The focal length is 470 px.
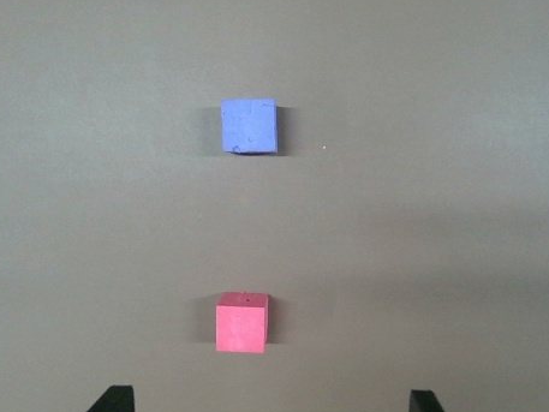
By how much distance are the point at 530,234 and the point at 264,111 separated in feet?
1.253

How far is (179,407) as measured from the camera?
0.641 metres

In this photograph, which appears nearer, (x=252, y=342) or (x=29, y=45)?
(x=252, y=342)

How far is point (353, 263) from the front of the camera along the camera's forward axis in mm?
610

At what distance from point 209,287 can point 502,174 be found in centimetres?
41.2

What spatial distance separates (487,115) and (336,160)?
19.9 cm

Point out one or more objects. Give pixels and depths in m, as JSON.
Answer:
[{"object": "purple-blue cube", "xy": [248, 126], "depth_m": 0.545}, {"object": "pinkish-red cube", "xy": [242, 322], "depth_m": 0.566}]

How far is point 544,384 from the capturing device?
0.611 meters

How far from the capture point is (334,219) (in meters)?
0.607

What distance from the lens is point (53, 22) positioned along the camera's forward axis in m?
0.603

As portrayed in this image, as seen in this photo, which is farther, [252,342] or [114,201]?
[114,201]

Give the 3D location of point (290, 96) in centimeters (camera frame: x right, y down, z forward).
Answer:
(2.0, -13.6, 59.6)

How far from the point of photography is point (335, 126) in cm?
59.7

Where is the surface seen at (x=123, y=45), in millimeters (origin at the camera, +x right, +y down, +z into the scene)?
(-186, -198, 601)

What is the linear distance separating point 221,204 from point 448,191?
29.6 centimetres

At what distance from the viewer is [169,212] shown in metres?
0.617

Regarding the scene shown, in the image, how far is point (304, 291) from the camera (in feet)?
2.024
